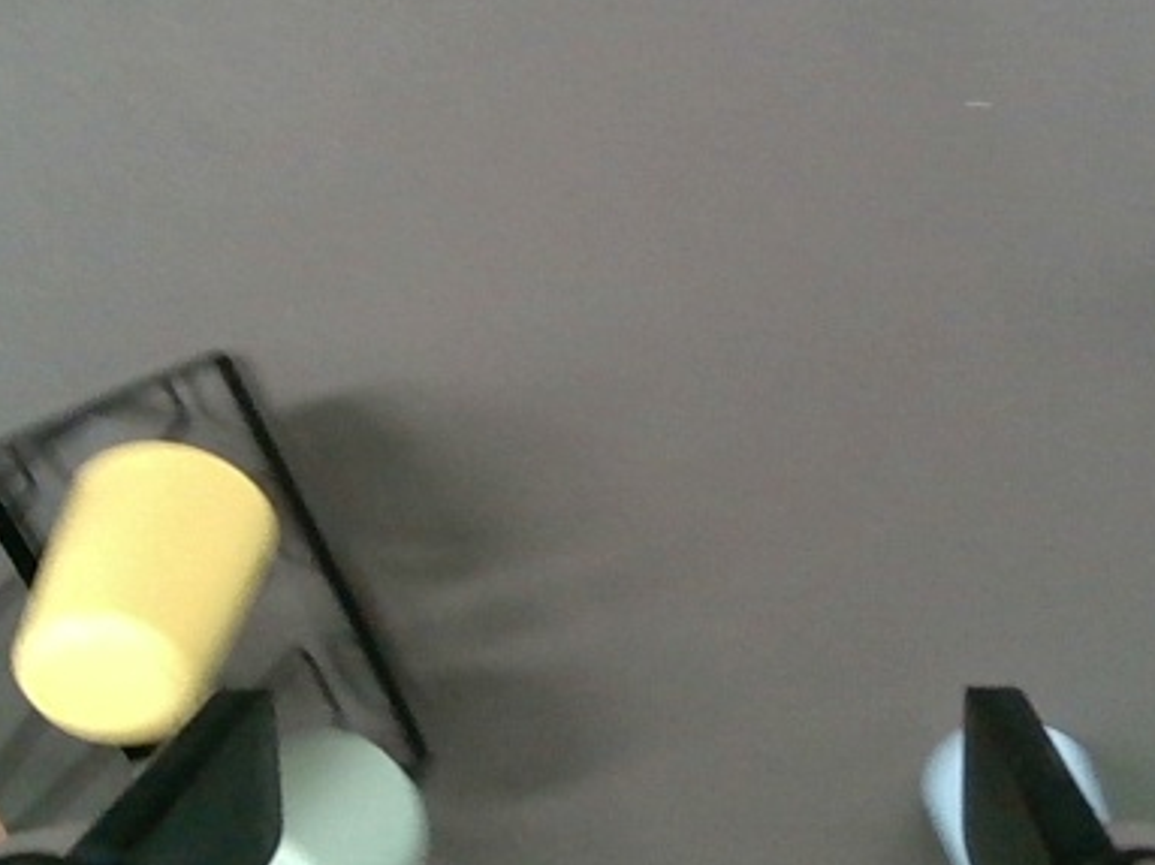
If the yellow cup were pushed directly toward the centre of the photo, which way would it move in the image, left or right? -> Right.
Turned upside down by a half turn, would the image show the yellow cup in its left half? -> No.
